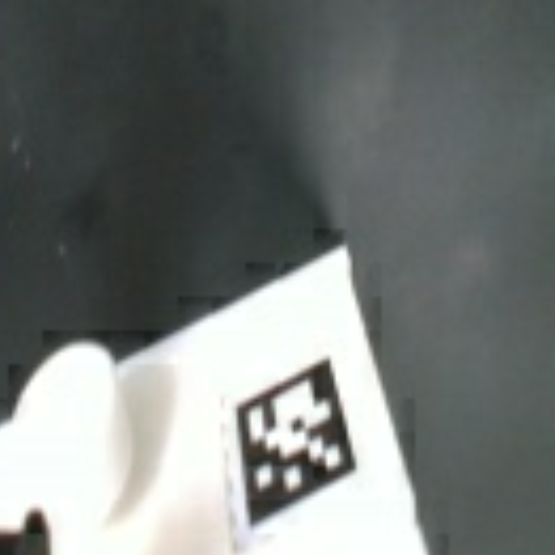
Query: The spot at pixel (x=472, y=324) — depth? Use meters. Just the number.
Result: 0.166
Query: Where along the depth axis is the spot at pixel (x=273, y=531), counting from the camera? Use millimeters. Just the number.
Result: 116
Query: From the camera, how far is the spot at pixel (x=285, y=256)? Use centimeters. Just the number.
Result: 15.1
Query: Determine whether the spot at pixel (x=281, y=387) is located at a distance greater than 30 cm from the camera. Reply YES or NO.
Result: NO
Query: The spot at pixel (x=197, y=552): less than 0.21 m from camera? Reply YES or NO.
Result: YES
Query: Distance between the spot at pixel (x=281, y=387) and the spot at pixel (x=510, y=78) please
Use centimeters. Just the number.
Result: 6.5
